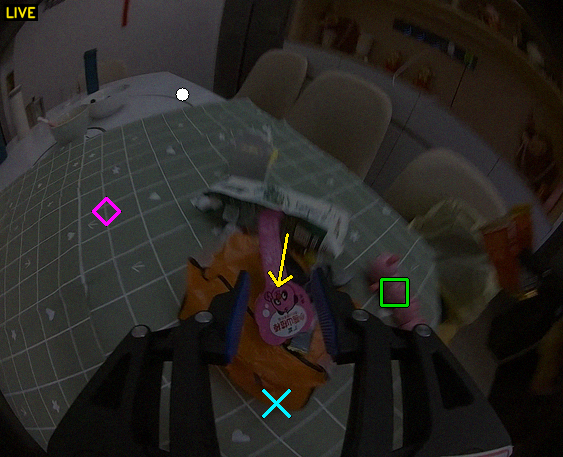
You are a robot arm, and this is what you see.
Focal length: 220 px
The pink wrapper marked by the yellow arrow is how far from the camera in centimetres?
around 14.9 centimetres
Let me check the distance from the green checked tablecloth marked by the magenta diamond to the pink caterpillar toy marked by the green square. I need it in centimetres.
around 37.1 centimetres
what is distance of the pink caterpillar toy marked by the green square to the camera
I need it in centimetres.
around 20.9 centimetres
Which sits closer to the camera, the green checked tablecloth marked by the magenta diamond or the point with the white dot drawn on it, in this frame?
the green checked tablecloth marked by the magenta diamond
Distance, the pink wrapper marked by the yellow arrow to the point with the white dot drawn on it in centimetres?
around 63.6 centimetres
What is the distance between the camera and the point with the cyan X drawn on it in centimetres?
around 11.6 centimetres
